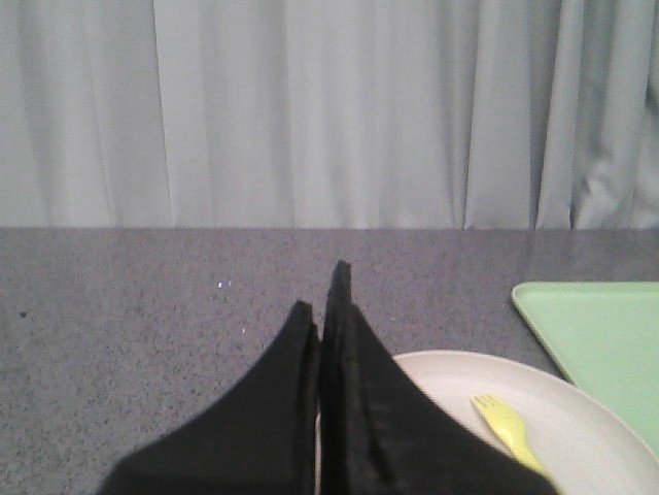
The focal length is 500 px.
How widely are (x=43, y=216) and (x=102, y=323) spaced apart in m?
0.320

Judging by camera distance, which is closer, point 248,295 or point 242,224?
point 248,295

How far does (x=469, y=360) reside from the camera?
1.385 ft

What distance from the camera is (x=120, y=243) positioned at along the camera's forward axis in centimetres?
70.9

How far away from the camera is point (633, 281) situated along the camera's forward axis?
0.621m

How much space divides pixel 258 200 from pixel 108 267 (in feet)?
0.746

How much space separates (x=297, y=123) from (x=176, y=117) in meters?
0.167

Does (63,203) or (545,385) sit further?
(63,203)

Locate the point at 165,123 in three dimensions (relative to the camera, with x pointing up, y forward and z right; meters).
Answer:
(0.141, 0.708, -0.231)

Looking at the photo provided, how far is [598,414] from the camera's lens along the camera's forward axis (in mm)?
370

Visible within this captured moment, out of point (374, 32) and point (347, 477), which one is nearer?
point (347, 477)

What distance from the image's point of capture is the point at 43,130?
0.706 meters

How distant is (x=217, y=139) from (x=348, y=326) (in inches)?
25.77

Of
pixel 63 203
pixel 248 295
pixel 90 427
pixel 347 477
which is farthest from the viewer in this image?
pixel 63 203

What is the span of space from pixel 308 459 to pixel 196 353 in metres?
0.431

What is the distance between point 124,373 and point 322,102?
434 mm

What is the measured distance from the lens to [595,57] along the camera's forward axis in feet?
2.311

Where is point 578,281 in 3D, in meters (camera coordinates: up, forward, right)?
(-0.069, 0.620, 0.302)

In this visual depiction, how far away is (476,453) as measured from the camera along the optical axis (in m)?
0.065

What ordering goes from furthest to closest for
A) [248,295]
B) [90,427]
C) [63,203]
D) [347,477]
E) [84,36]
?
[63,203] → [84,36] → [248,295] → [90,427] → [347,477]

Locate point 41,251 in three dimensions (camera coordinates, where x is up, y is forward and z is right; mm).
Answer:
(-36, 684, -388)

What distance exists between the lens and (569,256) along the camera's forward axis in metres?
0.688

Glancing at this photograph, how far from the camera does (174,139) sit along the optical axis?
0.718 meters
